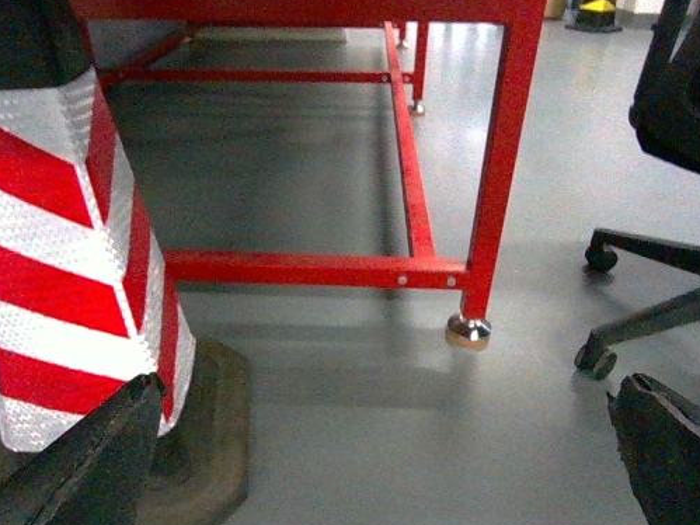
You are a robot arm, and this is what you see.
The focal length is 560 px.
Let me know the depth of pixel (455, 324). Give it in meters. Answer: 1.010
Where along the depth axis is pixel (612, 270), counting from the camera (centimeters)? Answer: 121.8
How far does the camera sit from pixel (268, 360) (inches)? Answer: 37.4
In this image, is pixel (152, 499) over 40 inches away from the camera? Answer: No.
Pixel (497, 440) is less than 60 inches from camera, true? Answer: Yes.
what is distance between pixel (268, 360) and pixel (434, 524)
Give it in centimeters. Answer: 38.2
